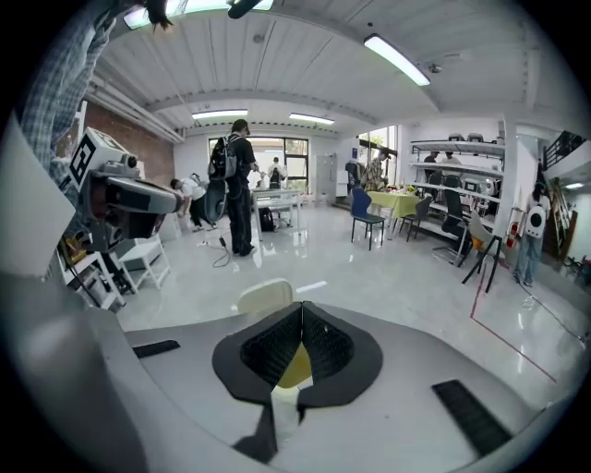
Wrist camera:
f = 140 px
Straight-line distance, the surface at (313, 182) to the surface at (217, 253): 3.87 m.
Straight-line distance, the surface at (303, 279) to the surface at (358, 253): 0.88 m.
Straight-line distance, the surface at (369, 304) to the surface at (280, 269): 0.95 m.
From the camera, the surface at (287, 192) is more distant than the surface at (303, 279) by 0.77 m.
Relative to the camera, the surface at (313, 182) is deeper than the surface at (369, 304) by 3.63 m.
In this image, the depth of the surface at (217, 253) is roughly 1.84 m.
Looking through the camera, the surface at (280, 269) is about 1.51 m away.
